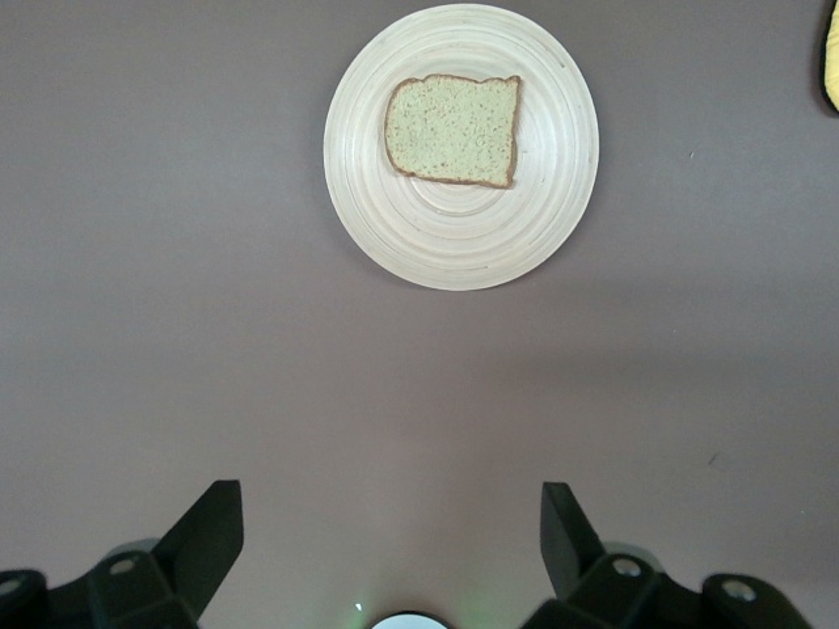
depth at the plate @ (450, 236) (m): 0.599
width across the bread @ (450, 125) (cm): 14.3
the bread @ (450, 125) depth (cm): 55.8
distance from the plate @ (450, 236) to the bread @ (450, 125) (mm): 123
